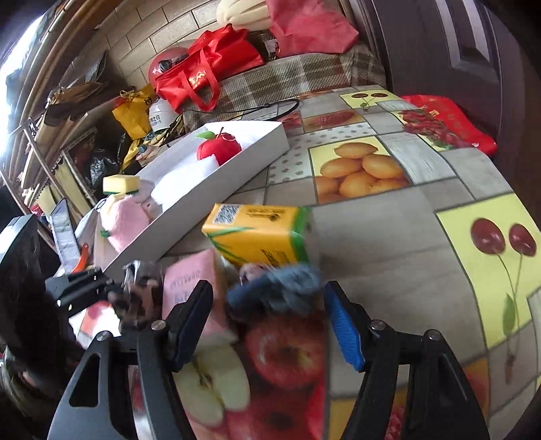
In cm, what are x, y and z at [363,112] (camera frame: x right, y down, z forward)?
(16.6, -20.5, 29.5)

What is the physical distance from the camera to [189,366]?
0.12 metres

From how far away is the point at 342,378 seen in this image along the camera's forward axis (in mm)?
86

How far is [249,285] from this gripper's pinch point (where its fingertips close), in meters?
0.03

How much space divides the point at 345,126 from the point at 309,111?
0.13 m

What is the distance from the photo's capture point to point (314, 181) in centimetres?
21.3

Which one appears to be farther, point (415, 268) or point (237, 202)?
point (237, 202)

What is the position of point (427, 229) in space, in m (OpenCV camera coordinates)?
(0.121, 0.001, 0.125)

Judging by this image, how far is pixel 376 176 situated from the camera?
0.600 feet

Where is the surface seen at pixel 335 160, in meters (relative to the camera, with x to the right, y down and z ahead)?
(0.079, -0.081, 0.226)

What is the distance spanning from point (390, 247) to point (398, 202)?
4.8 centimetres

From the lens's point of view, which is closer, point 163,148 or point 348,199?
point 348,199

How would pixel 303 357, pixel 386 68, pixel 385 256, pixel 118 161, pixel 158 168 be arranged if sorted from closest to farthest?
pixel 303 357 < pixel 385 256 < pixel 158 168 < pixel 386 68 < pixel 118 161

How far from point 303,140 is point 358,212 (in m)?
0.17

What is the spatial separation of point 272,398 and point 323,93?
0.59 meters

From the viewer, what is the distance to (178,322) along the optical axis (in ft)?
0.24

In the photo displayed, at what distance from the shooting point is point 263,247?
4.71 inches

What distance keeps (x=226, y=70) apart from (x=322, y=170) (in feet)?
1.93

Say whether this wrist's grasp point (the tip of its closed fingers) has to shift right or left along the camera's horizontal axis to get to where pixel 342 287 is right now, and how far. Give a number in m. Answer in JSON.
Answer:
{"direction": "right", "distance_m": 0.047}

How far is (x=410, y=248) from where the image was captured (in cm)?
12.3

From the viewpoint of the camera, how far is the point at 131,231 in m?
0.22

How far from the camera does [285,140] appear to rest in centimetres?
26.6

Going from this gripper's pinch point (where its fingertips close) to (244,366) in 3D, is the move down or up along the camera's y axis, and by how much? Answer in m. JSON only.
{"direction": "down", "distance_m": 0.048}

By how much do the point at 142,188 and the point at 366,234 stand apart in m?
0.34

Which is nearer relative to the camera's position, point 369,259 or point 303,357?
point 303,357

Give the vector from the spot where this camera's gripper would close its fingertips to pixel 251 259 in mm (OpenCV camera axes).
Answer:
(-12, -17, 5)

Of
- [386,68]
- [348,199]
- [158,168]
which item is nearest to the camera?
[348,199]
